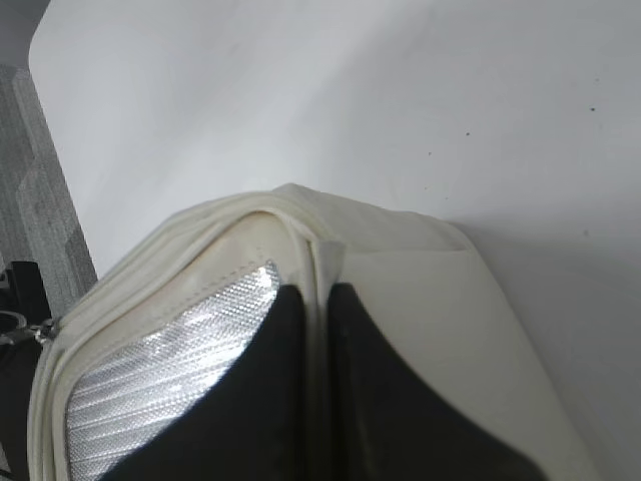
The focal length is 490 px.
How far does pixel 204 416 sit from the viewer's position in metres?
0.069

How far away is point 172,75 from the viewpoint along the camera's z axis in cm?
32.7

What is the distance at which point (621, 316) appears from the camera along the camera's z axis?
16.2 cm

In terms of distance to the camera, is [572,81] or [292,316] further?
[572,81]

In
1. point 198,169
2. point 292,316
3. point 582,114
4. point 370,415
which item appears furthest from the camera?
point 198,169

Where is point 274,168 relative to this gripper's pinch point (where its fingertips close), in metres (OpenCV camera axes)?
(-0.024, -0.054, 0.141)

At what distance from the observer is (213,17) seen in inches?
12.12

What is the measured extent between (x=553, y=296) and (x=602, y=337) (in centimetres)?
1.9

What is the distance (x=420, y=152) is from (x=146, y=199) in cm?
20.9

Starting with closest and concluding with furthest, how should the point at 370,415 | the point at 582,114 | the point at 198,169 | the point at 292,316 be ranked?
the point at 370,415 → the point at 292,316 → the point at 582,114 → the point at 198,169

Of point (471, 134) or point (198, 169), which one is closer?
point (471, 134)

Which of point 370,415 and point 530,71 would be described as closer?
point 370,415

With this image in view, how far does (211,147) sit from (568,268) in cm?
20.7

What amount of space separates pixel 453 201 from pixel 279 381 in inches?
5.41

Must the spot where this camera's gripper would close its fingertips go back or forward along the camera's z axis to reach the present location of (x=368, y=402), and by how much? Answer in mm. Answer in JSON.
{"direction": "back", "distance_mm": 49}

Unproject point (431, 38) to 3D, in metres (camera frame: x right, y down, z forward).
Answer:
(0.046, -0.077, 0.208)

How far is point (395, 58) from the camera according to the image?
0.717 feet

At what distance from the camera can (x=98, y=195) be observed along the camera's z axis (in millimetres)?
381

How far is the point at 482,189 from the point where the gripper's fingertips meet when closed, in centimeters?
10.1

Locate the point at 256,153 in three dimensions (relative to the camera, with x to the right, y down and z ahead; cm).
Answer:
(-3.6, -3.8, 27.1)

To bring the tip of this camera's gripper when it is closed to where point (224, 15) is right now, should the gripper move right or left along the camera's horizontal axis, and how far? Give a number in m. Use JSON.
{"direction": "left", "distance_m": 0.059}

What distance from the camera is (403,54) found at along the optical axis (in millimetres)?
216

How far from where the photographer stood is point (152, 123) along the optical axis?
0.339 metres

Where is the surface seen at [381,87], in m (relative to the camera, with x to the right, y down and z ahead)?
(0.026, -0.061, 0.222)

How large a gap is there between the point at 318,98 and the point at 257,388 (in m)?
0.190

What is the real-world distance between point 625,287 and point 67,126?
42.3 cm

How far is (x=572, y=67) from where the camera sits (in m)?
0.174
